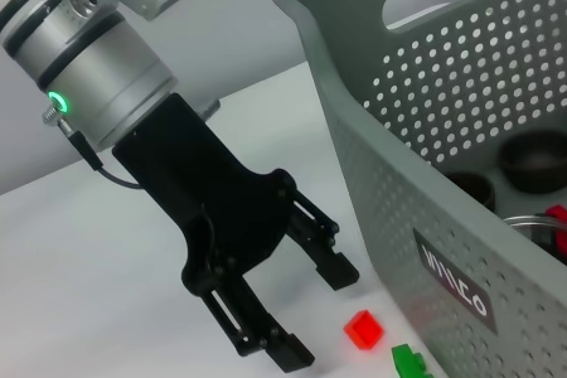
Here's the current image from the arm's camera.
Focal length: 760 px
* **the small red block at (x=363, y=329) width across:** 1.8 centimetres
